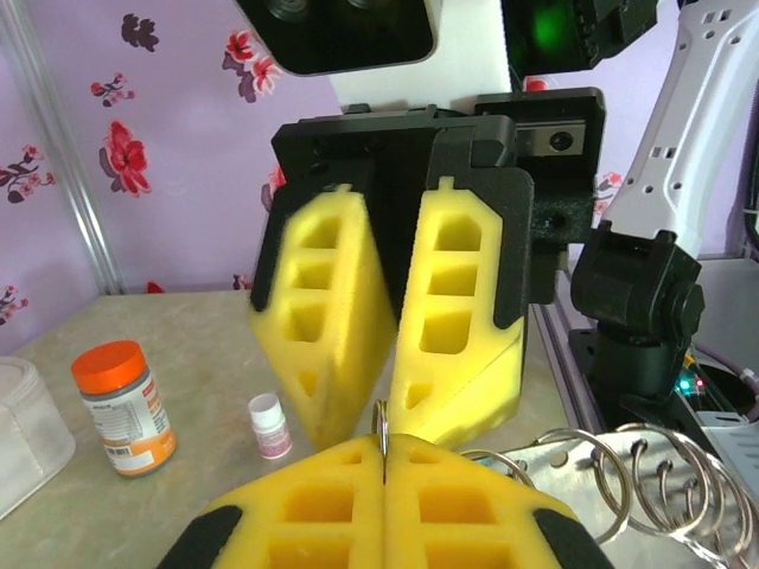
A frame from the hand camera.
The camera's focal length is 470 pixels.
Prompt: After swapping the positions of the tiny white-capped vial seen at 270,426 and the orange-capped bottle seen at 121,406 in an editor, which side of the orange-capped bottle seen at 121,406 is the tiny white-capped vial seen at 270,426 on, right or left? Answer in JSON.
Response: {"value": "left"}

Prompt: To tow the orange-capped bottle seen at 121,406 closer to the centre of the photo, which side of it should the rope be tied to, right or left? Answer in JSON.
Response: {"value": "right"}

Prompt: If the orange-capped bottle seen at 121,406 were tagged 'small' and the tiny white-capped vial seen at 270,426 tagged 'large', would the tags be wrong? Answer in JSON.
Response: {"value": "yes"}

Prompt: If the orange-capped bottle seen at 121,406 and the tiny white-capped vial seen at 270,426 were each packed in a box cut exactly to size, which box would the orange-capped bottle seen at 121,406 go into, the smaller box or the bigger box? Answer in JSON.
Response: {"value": "the bigger box"}

